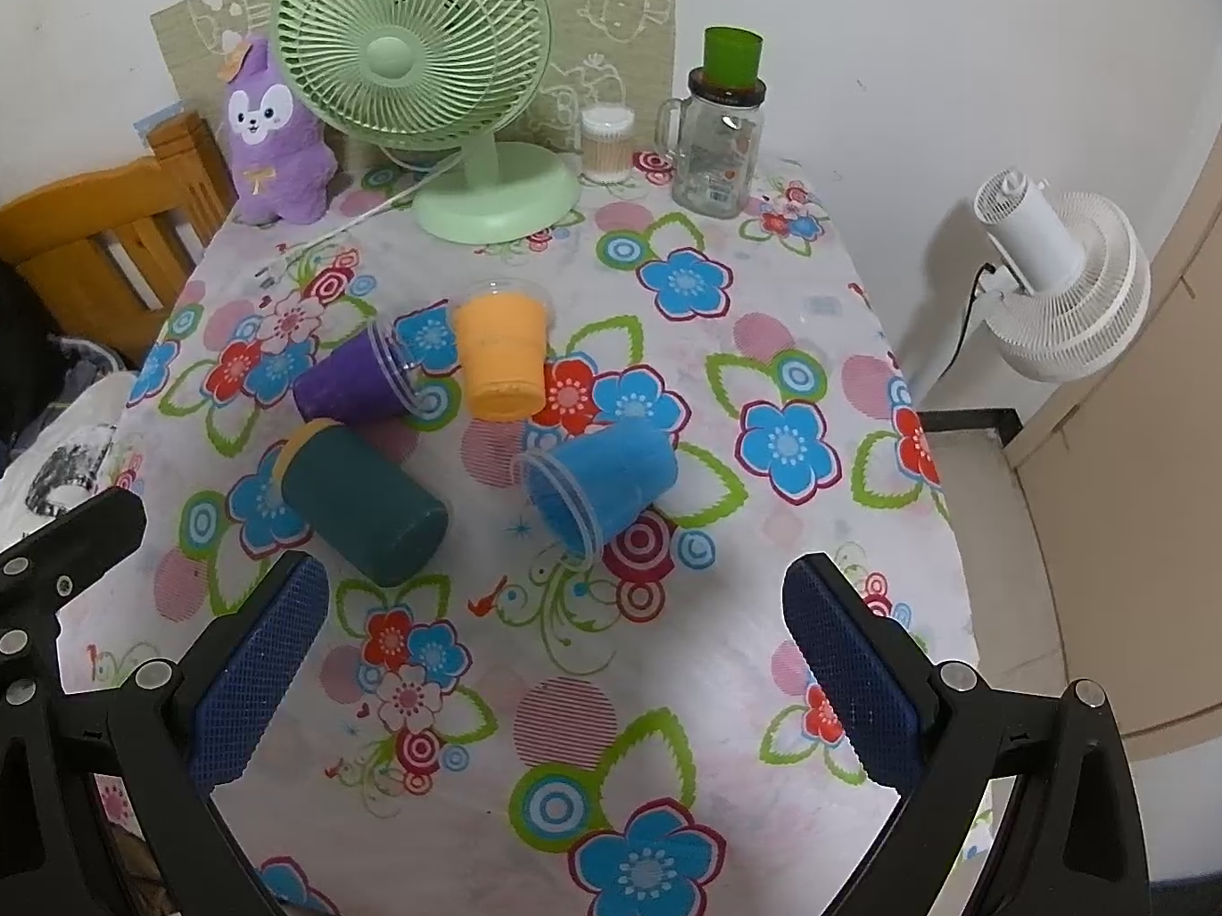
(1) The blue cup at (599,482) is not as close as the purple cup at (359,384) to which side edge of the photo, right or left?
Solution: left
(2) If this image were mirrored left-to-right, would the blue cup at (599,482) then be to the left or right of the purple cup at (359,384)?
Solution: left
